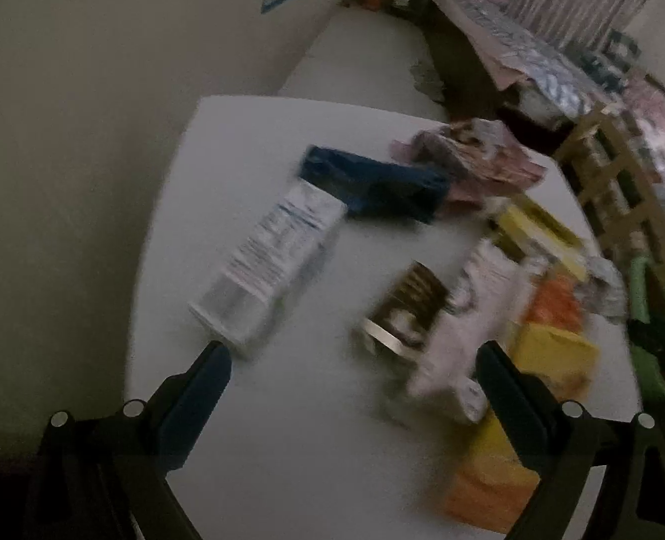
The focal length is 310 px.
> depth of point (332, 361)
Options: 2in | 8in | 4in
8in
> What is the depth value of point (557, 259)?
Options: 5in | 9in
9in
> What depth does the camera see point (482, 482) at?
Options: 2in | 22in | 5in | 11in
5in
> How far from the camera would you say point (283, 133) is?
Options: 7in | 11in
11in
